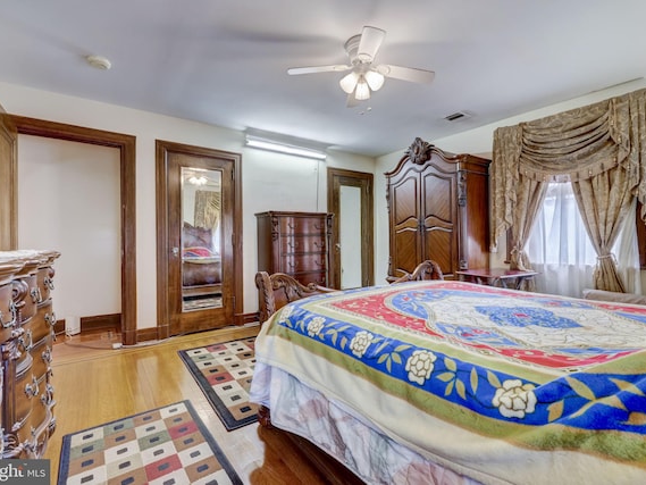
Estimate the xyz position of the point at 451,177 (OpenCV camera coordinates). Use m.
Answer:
(1.41, -0.71, 3.36)

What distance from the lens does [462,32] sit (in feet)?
6.73

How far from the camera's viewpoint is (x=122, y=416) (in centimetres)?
205

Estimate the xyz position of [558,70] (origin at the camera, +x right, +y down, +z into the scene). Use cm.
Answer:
(193, -141, 248)

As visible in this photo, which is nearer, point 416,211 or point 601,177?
point 601,177

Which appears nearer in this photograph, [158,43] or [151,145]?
[158,43]

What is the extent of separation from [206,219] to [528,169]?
12.1ft

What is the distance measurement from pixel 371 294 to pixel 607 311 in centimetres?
112

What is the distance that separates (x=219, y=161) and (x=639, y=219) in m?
4.33

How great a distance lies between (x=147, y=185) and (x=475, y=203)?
11.9 feet

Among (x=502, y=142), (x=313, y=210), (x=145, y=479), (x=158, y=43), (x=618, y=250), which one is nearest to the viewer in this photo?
(x=145, y=479)

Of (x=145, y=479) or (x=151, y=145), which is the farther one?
(x=151, y=145)

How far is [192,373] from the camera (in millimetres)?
2671

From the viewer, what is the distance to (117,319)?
13.6ft

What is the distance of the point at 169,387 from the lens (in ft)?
7.94

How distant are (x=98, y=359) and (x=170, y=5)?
3.03m

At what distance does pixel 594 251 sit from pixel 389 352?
2969mm

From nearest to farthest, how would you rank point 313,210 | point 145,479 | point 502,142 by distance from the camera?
point 145,479
point 502,142
point 313,210

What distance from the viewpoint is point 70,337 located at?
3.73 m

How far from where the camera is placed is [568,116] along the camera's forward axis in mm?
2894

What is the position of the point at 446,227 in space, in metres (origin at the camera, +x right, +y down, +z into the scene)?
(1.39, -0.16, 3.44)

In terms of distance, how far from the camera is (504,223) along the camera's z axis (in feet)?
10.8

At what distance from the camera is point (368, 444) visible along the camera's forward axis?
3.56 ft
